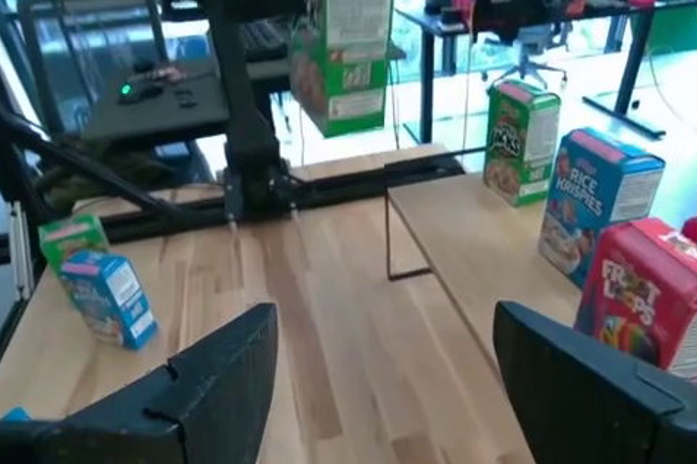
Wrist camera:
* **TCP correction for the green cereal box near (523, 105) (inches):** right: 7, up: 1
* **the red cereal box near (667, 299) offset from fingertips along pointing direction (inches):** 5
* **remaining stroke from fingertips to the green cereal box near (523, 105) (inches):** 16
